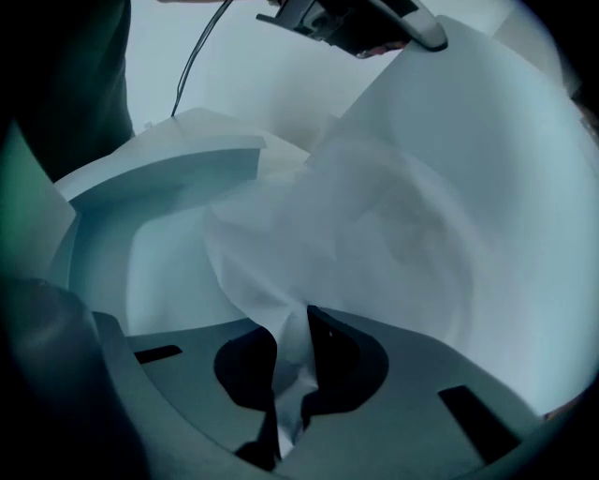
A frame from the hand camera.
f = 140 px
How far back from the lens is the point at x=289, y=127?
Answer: 0.379 m
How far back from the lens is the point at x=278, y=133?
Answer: 0.393 m
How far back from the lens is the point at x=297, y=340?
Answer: 0.093 m
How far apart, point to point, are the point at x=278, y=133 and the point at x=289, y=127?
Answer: 0.042 m
